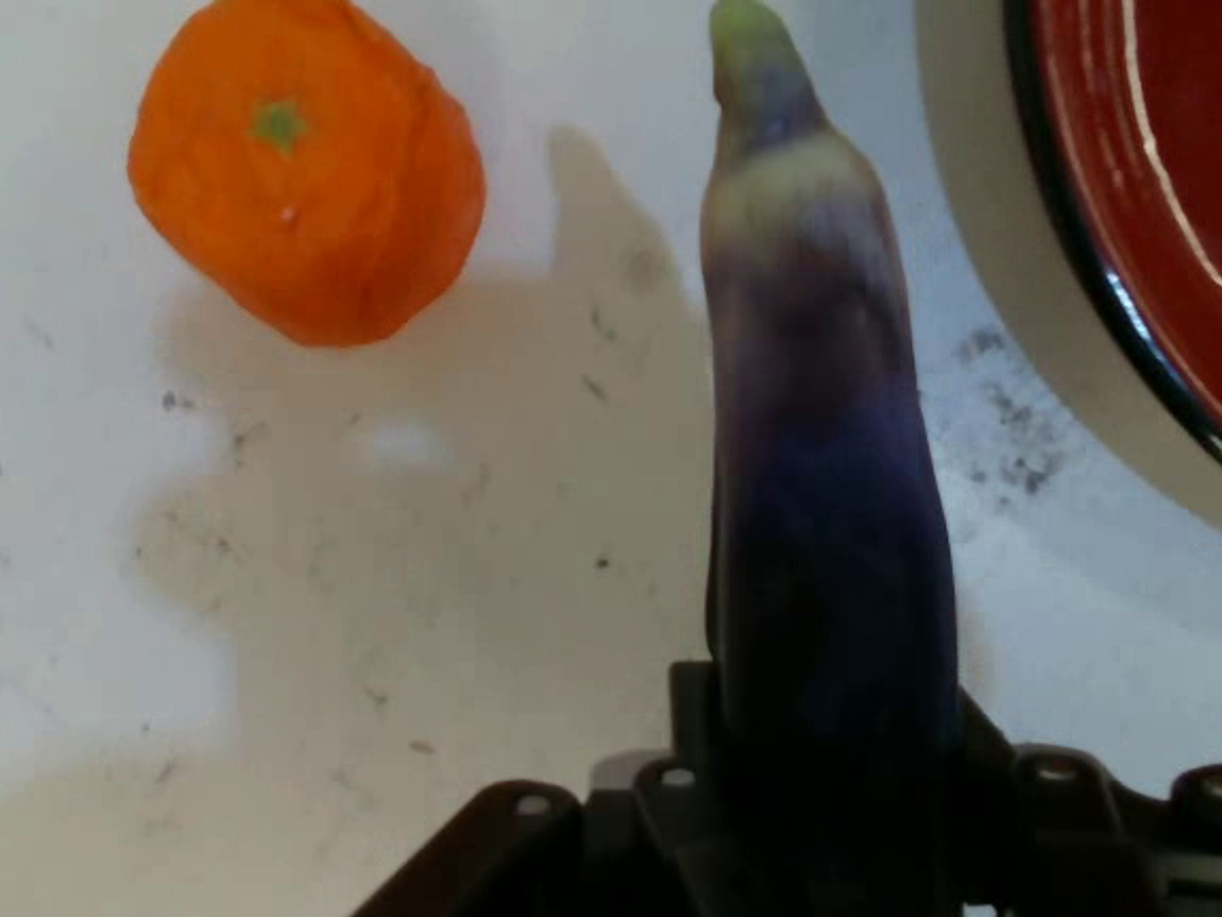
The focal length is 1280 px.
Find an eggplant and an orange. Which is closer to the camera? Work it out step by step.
Eggplant: at (822, 510), depth ≈ 15.2 cm
Orange: at (308, 170), depth ≈ 22.3 cm
Compare the depths: 15.2 < 22.3
Closer to the camera: eggplant
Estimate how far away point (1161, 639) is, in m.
0.269
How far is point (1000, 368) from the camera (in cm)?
26.7
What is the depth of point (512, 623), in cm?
27.1
